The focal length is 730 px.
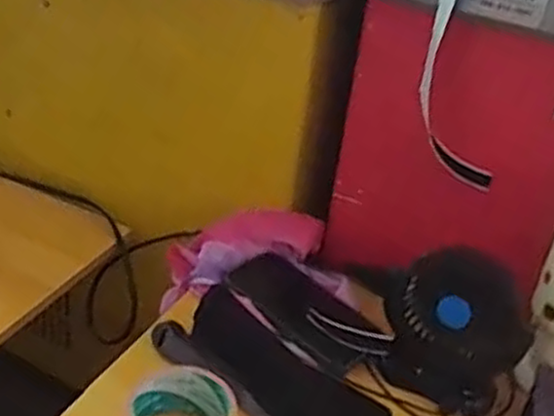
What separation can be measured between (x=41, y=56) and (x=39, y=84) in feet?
0.158

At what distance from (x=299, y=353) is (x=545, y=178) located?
28.1cm

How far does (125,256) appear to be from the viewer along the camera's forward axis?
0.942m

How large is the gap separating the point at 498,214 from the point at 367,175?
0.479ft

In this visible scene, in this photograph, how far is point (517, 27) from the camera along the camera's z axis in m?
0.640

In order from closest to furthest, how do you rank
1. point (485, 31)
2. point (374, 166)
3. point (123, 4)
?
point (485, 31) < point (374, 166) < point (123, 4)

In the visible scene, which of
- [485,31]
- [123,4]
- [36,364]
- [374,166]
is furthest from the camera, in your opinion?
[123,4]

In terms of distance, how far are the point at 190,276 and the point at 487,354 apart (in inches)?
12.18

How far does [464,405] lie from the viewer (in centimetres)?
67.5

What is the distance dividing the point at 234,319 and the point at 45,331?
403mm

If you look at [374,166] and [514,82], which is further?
[374,166]

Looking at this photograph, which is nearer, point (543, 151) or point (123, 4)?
point (543, 151)

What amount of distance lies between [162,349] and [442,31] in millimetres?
386

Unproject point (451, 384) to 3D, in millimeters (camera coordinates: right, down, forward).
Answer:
(157, 159, 681)

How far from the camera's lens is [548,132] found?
2.224ft

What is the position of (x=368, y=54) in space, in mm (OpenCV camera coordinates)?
(91, -155, 736)

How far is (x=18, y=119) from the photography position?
3.893ft

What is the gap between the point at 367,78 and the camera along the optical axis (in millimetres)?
753

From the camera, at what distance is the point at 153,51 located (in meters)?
1.364

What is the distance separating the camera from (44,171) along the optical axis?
1.308m

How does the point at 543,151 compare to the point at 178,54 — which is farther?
the point at 178,54

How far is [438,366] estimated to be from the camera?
692mm

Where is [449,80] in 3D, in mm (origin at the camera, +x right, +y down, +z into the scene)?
(156, -117, 674)
